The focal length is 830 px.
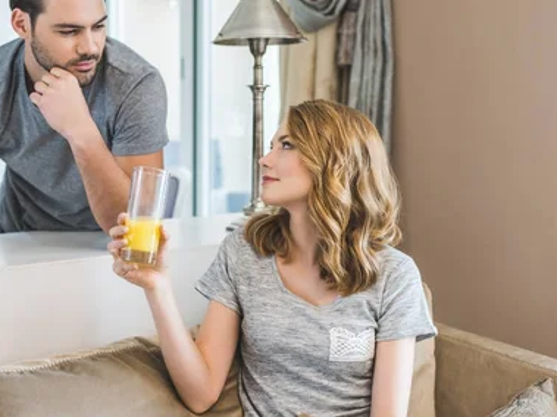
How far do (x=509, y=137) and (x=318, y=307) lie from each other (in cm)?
107

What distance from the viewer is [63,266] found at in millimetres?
1623

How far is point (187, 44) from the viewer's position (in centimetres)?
399

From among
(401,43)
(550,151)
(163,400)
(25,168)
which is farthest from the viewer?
(401,43)

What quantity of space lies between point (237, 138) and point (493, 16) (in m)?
1.71

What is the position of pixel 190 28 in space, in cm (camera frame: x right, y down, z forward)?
(-43, -87, 397)

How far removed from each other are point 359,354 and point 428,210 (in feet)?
3.97

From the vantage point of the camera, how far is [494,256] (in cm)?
239

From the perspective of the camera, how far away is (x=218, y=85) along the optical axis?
392cm

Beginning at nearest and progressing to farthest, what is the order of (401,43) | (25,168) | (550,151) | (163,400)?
1. (163,400)
2. (25,168)
3. (550,151)
4. (401,43)

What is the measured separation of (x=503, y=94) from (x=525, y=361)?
83 centimetres

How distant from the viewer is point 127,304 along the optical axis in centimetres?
174

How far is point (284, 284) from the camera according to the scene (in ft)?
4.96

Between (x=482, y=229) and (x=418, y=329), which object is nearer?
(x=418, y=329)

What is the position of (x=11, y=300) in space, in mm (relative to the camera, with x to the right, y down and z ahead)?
(-512, 176, 1557)

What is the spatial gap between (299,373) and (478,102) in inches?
47.6

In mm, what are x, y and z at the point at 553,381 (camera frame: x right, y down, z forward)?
(552, 348, 1718)

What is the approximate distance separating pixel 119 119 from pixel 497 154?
111 cm

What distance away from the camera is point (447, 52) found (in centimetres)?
248

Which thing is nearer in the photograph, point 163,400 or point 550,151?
point 163,400

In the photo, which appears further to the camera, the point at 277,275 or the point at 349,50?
the point at 349,50

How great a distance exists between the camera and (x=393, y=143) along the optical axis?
106 inches

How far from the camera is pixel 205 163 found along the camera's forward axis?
401cm
